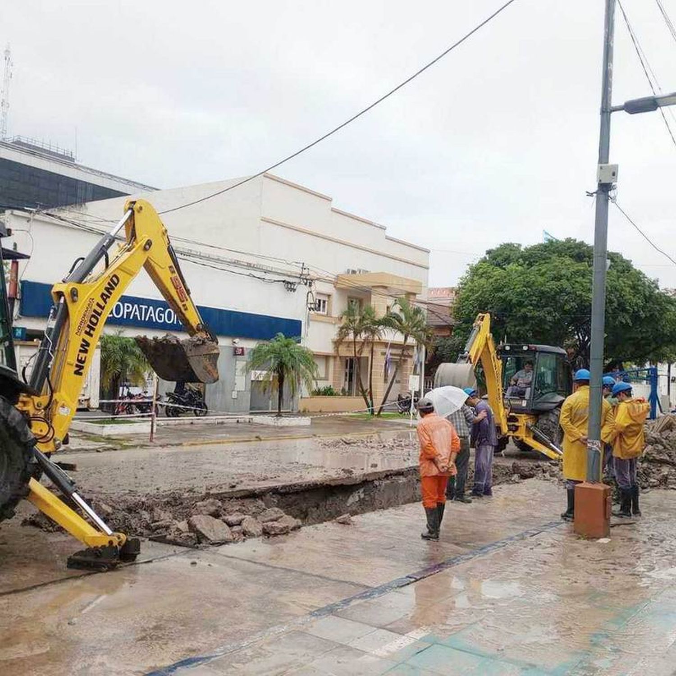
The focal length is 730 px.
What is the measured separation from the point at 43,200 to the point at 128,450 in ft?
121

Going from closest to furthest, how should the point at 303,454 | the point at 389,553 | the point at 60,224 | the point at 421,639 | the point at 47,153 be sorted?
the point at 421,639
the point at 389,553
the point at 303,454
the point at 60,224
the point at 47,153

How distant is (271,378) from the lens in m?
23.8

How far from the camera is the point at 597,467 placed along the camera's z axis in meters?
8.61

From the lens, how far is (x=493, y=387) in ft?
49.9

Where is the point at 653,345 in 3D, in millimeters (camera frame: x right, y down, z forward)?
(12841, 302, 29750)

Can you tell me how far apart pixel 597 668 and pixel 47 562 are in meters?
4.61

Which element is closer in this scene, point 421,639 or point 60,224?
point 421,639

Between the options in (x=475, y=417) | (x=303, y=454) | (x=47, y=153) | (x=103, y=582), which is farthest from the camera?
(x=47, y=153)

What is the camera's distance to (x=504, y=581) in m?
6.55

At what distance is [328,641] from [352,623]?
1.31 feet

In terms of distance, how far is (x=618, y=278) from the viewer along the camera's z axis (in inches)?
1147

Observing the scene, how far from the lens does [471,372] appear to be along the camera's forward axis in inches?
508

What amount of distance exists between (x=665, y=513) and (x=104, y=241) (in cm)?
827

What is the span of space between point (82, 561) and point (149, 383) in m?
17.4

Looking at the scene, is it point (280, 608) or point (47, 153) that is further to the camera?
point (47, 153)

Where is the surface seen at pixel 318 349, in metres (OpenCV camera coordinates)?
(-0.87, 0.50, 33.19)

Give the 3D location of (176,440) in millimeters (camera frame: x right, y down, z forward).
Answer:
(-3969, 2519, 17969)

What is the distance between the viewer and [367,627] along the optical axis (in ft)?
16.9

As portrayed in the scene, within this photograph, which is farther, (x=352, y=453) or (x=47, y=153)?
(x=47, y=153)

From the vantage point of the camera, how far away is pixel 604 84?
8.70m

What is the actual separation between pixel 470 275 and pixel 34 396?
2852 cm

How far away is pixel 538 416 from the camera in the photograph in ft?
52.7
